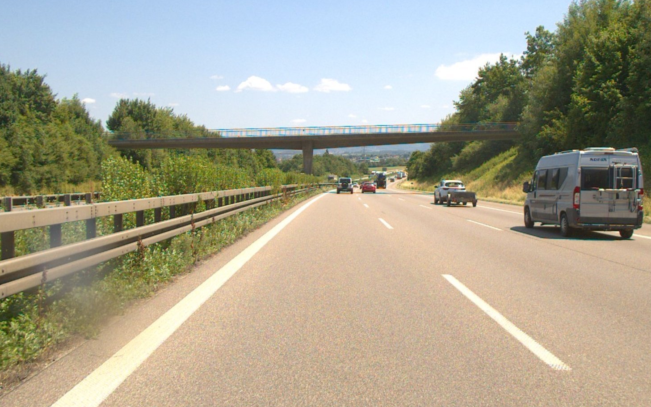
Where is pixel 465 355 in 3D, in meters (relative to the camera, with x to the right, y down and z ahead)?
(1.22, 1.26, 6.29)

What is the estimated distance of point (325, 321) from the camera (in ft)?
25.6

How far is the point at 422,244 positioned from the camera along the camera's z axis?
1682 centimetres

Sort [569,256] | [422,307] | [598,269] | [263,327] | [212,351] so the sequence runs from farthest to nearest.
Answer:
[569,256] → [598,269] → [422,307] → [263,327] → [212,351]

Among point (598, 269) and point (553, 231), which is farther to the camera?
point (553, 231)

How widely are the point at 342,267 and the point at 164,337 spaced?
580 centimetres

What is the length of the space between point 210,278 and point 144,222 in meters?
2.63

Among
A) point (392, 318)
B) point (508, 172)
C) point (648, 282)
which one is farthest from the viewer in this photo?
point (508, 172)

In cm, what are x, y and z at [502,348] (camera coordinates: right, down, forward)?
(160, 125, 653)

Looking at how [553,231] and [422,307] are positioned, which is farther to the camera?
[553,231]

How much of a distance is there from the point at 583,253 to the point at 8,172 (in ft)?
163

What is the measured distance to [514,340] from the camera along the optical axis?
697 centimetres

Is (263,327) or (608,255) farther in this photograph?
(608,255)

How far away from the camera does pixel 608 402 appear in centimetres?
504

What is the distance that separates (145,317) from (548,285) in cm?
587

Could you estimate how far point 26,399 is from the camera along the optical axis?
5.02 meters

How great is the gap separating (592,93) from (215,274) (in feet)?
168

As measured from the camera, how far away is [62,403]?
4.88 meters

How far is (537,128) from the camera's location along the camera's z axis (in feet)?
246

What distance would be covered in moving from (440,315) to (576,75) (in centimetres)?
6532

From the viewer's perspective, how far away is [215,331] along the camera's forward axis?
7.25 m

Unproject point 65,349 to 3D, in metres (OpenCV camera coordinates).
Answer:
(-2.27, 1.21, 6.40)

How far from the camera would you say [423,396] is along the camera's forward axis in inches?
202
